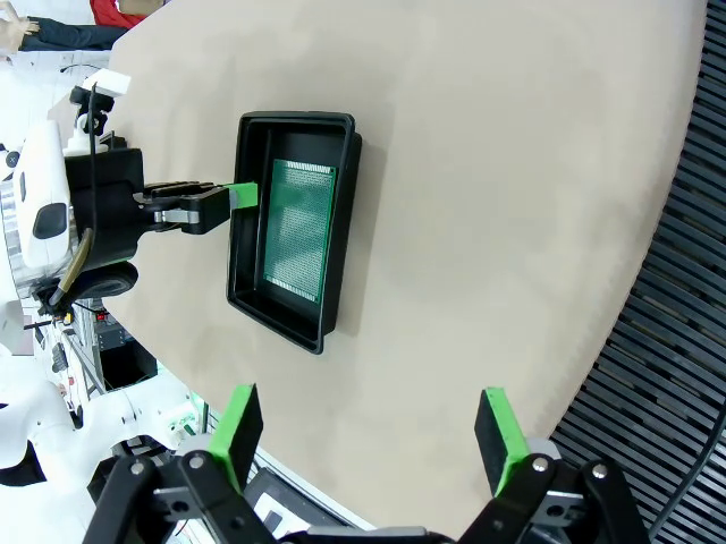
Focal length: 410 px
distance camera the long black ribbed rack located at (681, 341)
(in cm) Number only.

17.0

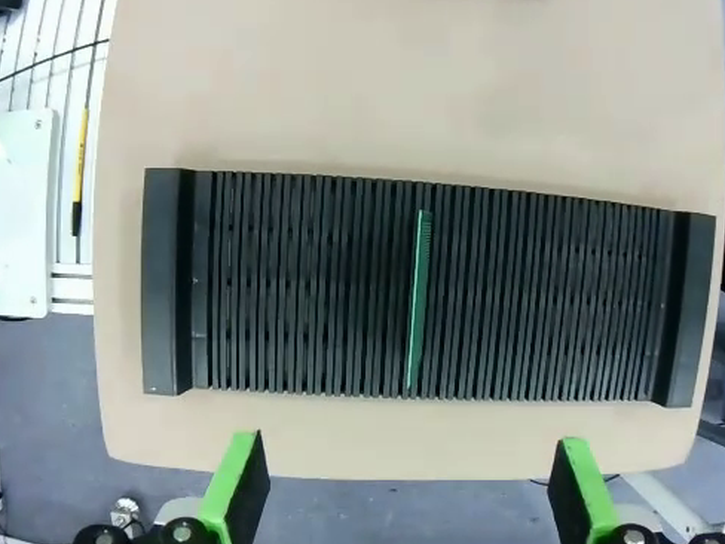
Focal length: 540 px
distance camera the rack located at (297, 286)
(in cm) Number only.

42.2

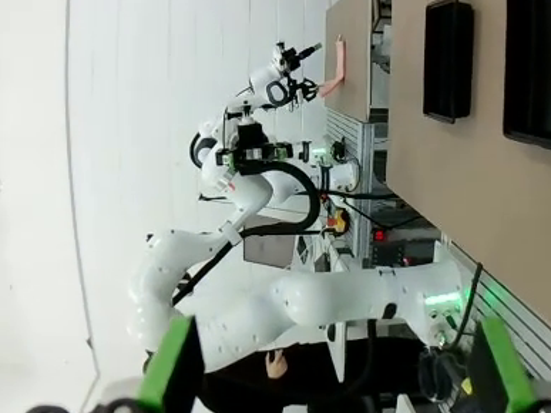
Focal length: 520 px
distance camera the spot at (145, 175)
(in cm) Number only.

365.0

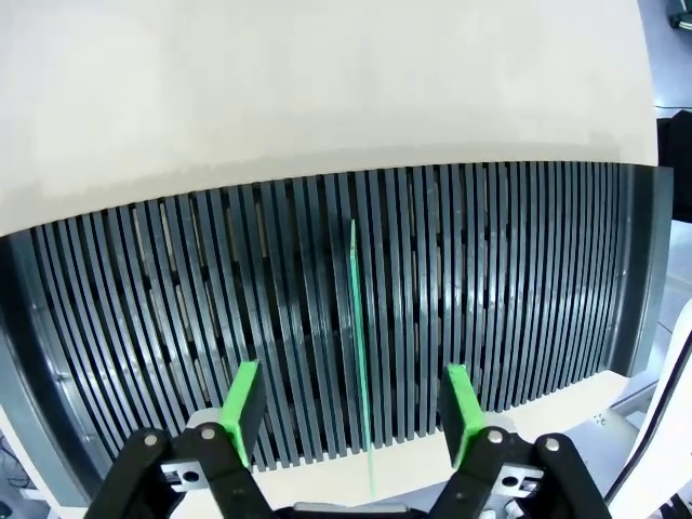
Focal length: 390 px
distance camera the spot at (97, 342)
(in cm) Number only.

18.5

